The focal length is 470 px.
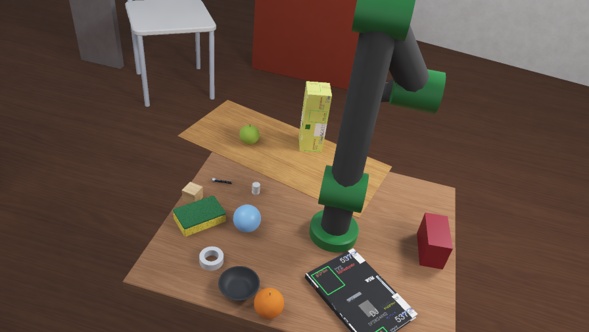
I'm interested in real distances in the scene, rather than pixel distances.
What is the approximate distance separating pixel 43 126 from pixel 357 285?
208.9cm

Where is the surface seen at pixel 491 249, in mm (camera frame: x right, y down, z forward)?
(886, 377, 2101)

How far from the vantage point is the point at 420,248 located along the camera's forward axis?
1128 millimetres

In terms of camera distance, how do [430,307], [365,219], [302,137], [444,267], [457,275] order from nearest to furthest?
[430,307] < [444,267] < [365,219] < [302,137] < [457,275]

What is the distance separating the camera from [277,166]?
1.333 metres

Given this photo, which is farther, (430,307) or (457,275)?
(457,275)

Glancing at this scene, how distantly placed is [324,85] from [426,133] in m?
1.615

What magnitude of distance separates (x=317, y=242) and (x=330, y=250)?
36 millimetres

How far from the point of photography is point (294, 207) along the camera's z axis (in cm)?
121.4

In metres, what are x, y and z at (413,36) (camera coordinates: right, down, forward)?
(0.224, -0.244, 0.882)

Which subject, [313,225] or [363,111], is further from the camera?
[313,225]

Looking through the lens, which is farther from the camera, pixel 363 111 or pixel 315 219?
pixel 315 219

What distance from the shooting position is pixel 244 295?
0.990 metres

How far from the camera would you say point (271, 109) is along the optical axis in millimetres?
2806

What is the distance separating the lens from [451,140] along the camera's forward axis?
274.5 centimetres

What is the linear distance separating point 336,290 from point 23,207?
5.275 feet

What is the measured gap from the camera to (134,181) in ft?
7.228

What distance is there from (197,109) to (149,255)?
176.9cm

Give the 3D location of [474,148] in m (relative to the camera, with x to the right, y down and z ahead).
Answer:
(1.046, -0.101, 2.706)

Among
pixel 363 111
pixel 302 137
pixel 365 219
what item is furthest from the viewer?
pixel 302 137

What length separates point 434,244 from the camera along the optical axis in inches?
41.81

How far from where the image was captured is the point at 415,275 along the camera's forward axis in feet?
3.559

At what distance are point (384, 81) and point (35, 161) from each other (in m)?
1.950
